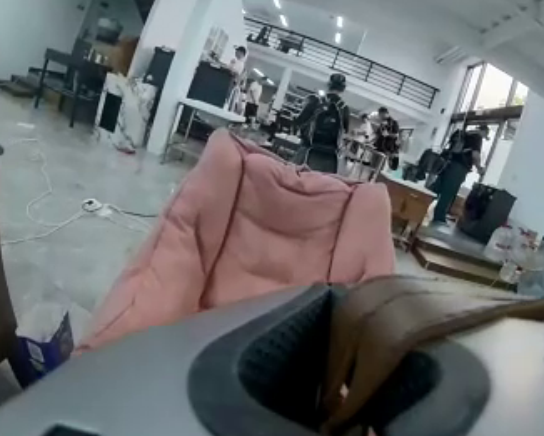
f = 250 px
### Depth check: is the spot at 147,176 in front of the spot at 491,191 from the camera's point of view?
yes

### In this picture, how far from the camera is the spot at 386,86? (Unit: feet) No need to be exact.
14 feet

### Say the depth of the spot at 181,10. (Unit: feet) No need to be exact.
9 feet

